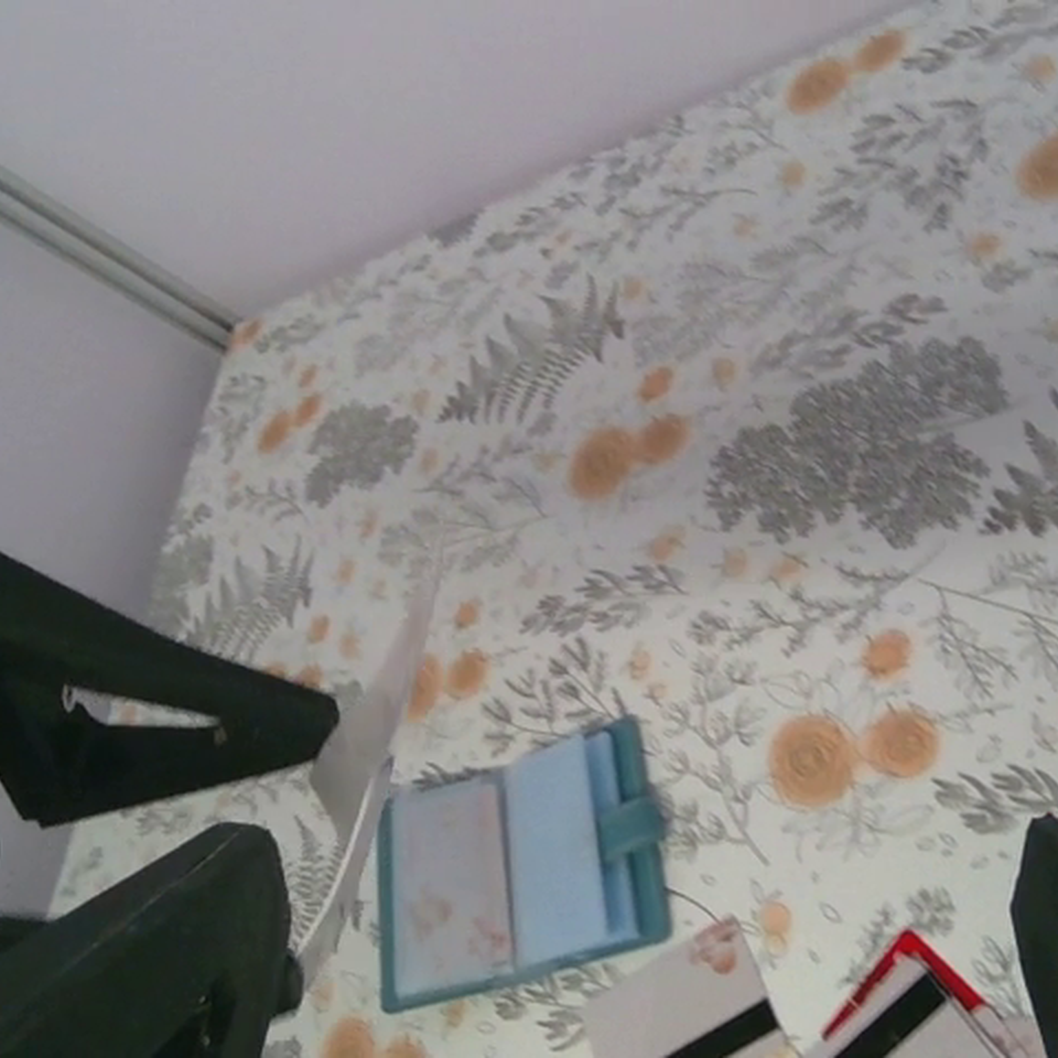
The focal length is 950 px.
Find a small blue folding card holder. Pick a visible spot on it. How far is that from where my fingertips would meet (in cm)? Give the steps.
Where the fingertips would meet: at (660, 874), depth ≈ 9.5 cm
Small blue folding card holder: at (523, 893), depth ≈ 44.2 cm
Ahead = object depth - fingertip depth = 44.2 - 9.5 = 34.7 cm
Right of the fingertips ≈ -5.7 cm
Down from the fingertips ≈ 13.3 cm
Total distance = √(ahead² + right² + down²) = √(34.7² + (-5.7)² + 13.3²) = 37.6 cm
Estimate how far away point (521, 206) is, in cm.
70.2
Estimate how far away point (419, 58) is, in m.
0.624
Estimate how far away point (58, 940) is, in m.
0.068
